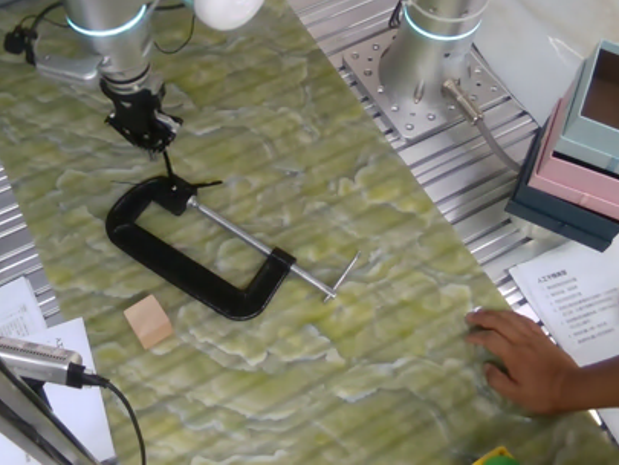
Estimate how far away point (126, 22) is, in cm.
88.3
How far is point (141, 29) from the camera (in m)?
0.91
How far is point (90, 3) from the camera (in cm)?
84.2
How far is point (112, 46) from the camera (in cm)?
90.4
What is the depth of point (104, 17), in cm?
86.2
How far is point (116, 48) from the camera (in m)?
0.91
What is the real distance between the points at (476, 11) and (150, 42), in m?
0.50
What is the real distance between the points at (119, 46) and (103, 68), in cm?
4.9
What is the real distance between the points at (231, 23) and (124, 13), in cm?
13.9
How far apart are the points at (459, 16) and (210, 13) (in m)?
0.45
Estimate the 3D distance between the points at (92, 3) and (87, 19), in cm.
2.9
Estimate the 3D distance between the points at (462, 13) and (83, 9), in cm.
56.2
